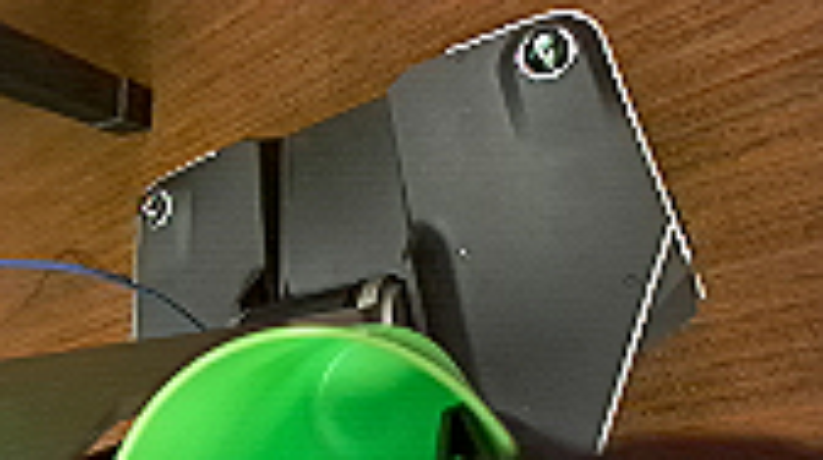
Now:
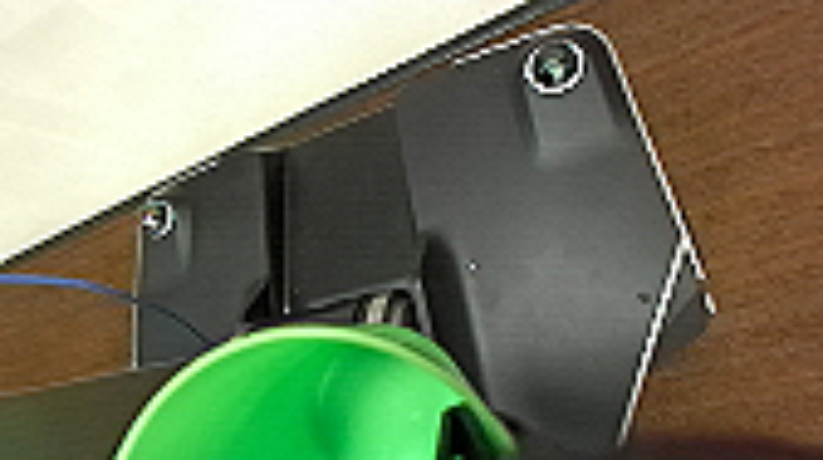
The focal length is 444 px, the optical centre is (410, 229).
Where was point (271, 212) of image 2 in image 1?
[267, 201]
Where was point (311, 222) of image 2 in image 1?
[306, 211]
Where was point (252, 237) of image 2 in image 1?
[248, 225]
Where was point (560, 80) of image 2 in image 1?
[551, 66]
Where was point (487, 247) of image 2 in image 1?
[478, 232]
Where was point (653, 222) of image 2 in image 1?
[642, 206]
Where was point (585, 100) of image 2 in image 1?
[575, 85]
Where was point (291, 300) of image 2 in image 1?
[286, 287]
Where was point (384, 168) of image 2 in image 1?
[378, 157]
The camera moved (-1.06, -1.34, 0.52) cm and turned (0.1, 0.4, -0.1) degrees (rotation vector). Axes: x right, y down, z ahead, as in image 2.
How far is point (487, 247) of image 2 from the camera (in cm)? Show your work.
In image 1: (478, 232)
Lens distortion: small
Without the rotation = (478, 232) rotated by (-0.1, -0.4, 0.1) degrees = (475, 233)
Parallax in y = 233 - 247 = -14 px
Pixels from centre = 233 - 229 = 4 px
Depth = (focal length · move down - pixels from centre · move ahead) / parallax = (444 · (-1.34) - 4 · 0.52) / (-14) = (-594.96 - 2.08) / (-14) = -597.04 / (-14) = 42.6 cm
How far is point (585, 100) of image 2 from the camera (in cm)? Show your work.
In image 1: (575, 85)
Lens distortion: small
Without the rotation = (575, 85) rotated by (-0.1, -0.4, 0.1) degrees = (572, 87)
Parallax in x = 572 - 585 = -13 px
Pixels from centre = 572 - 410 = 162 px
Depth = (focal length · move right - pixels from centre · move ahead) / parallax = (444 · (-1.06) - 162 · 0.52) / (-13) = (-470.64 - 84.24) / (-13) = -554.88 / (-13) = 42.7 cm
